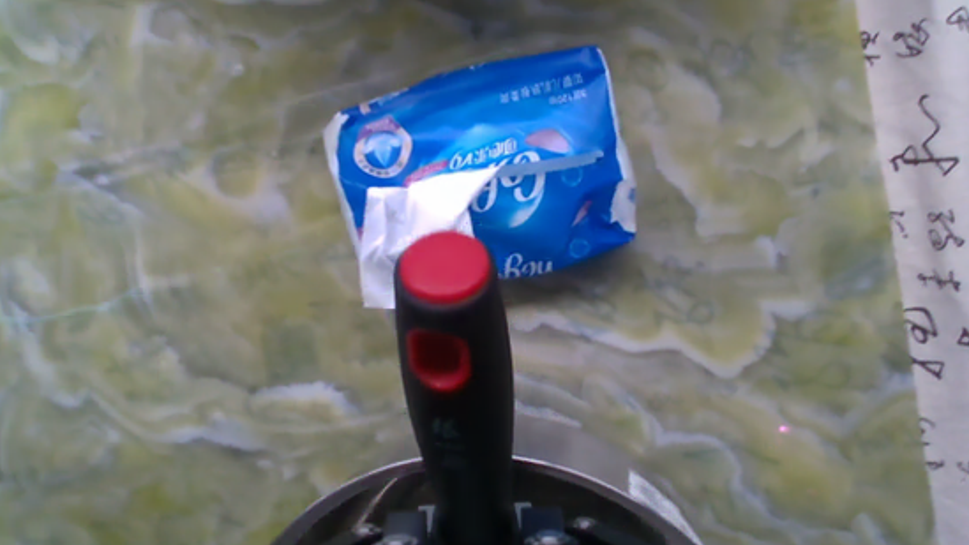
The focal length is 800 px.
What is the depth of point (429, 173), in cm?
39.1
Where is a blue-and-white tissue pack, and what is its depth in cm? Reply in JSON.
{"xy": [479, 156], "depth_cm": 38.9}
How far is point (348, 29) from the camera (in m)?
0.429
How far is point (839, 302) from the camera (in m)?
0.418
